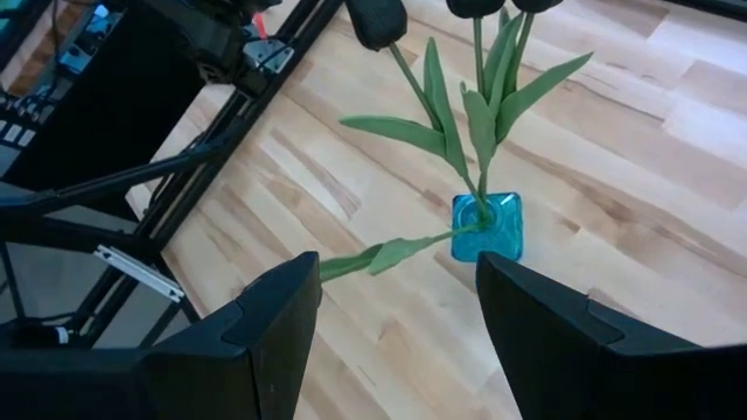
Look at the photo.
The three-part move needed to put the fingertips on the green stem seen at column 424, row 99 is 0.03m to the right, 0.03m up and 0.18m forward.
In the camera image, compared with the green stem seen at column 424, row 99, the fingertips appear lower.
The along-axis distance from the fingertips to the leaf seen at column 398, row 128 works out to 0.16m.
